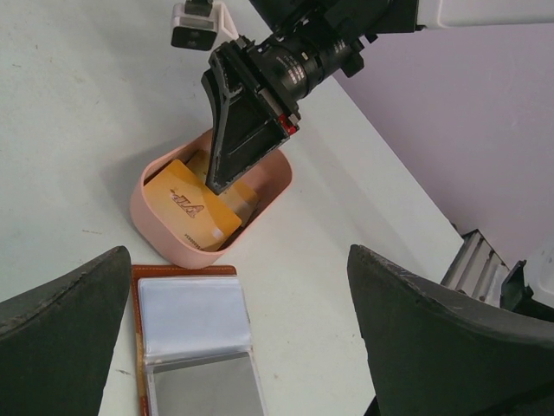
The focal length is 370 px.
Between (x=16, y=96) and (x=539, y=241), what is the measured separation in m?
0.814

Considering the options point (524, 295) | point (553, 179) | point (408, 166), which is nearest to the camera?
point (524, 295)

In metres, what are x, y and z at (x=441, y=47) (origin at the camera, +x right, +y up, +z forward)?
(0.286, 0.281, 0.676)

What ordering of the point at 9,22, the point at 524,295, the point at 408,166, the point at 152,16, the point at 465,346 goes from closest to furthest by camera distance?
the point at 465,346 < the point at 9,22 < the point at 524,295 < the point at 152,16 < the point at 408,166

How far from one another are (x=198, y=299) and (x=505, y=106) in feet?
2.020

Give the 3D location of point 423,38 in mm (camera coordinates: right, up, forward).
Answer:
(260, 302, 688)

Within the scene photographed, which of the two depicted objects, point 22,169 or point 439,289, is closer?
point 439,289

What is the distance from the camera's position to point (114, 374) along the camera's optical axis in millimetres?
253

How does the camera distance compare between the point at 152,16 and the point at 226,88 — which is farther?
the point at 152,16

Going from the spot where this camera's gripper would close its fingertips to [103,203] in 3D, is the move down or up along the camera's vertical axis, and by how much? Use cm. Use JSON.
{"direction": "up", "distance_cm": 2.2}

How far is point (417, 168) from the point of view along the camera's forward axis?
773mm

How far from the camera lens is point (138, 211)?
301mm

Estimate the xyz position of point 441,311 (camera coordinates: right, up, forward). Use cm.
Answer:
(3.6, -2.3, 8.6)

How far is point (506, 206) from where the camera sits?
70.9 cm

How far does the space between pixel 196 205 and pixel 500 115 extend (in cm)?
58.1

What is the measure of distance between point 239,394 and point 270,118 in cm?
23.3

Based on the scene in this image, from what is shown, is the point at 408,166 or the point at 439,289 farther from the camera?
the point at 408,166

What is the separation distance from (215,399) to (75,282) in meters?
0.227

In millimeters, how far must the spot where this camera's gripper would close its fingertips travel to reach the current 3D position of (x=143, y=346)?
173

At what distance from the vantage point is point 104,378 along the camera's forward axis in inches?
4.59

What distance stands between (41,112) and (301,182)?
1.018 ft

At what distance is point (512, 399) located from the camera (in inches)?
2.52

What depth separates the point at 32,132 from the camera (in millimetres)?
305

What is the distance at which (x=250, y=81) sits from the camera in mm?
314

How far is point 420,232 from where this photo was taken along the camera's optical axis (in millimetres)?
617

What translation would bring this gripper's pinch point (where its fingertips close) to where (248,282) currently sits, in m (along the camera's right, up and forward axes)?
(-0.013, -0.054, 0.216)

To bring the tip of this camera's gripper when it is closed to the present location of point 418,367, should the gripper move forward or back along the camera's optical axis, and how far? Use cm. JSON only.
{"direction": "back", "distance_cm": 5.4}
